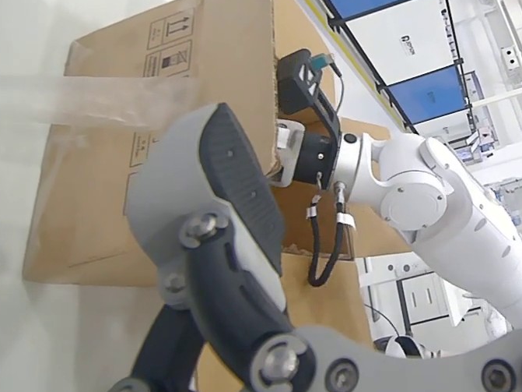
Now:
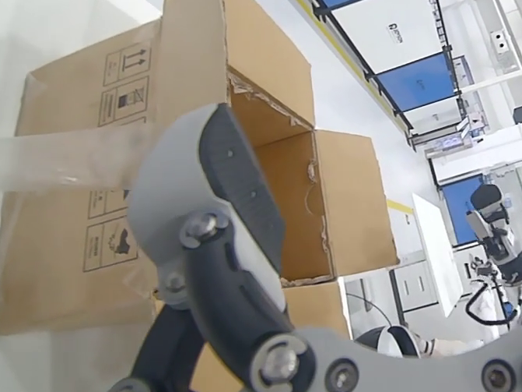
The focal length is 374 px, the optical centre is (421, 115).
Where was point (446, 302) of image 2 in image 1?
[456, 315]
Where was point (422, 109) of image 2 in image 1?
[432, 122]
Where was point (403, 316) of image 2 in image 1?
[410, 328]
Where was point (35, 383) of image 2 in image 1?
[61, 334]
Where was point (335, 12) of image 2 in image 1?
[349, 24]
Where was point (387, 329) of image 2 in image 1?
[394, 338]
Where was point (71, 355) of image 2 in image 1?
[98, 311]
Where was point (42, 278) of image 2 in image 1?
[80, 223]
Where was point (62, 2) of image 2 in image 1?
out of view
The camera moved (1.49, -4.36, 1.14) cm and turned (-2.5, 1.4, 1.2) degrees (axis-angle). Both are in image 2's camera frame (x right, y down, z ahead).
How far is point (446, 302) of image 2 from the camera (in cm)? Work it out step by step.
Match in image 1: (456, 315)
Lens distortion: small
With the camera's turn undone = (456, 315) rotated by (2.5, -1.4, -1.2) degrees = (450, 293)
Parallax in y = 293 - 302 = -9 px, too small to triangulate
Estimated depth ≈ 177.0 cm
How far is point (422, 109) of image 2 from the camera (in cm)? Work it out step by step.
Match in image 1: (432, 122)
Lens distortion: small
With the camera's turn undone = (432, 122) rotated by (2.5, -1.4, -1.2) degrees = (423, 106)
Parallax in y = 106 - 109 = -3 px, too small to triangulate
Estimated depth ≈ 573.9 cm
